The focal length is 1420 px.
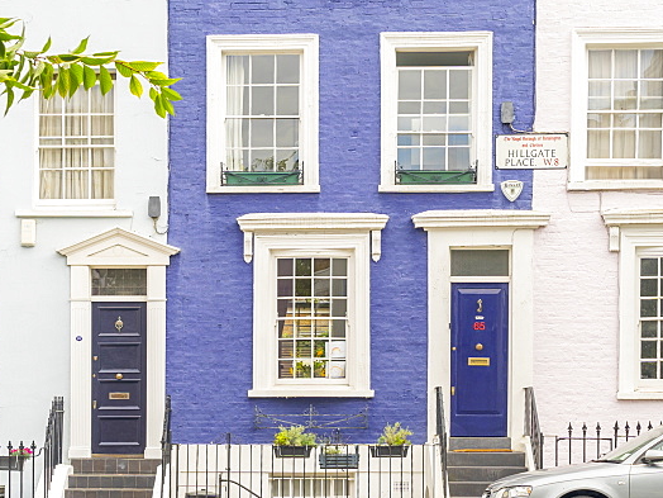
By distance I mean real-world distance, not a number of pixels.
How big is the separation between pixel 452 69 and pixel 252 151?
316cm

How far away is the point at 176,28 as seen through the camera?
20.8 metres

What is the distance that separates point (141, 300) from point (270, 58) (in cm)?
401

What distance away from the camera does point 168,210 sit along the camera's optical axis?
20746 millimetres

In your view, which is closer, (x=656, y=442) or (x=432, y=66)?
(x=656, y=442)

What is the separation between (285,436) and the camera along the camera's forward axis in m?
19.9

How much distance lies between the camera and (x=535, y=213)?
2001 centimetres

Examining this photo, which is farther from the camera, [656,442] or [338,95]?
[338,95]

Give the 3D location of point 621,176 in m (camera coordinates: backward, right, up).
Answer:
(-20.51, 4.23, 1.05)

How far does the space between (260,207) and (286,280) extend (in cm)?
115

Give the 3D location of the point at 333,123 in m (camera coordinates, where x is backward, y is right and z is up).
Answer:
(-20.59, 0.03, 1.81)

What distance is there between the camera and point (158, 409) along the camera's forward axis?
2070cm

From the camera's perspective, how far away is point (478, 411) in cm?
2038

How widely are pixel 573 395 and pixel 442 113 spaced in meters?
4.53

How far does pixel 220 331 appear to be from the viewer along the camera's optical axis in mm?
20710

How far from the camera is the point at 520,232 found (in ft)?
66.4

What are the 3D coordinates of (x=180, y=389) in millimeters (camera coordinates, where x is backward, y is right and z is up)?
(-20739, -2196, -2045)

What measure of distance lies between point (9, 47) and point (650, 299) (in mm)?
16861

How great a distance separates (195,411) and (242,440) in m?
0.81

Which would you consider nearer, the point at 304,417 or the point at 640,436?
the point at 640,436

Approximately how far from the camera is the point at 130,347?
68.4ft
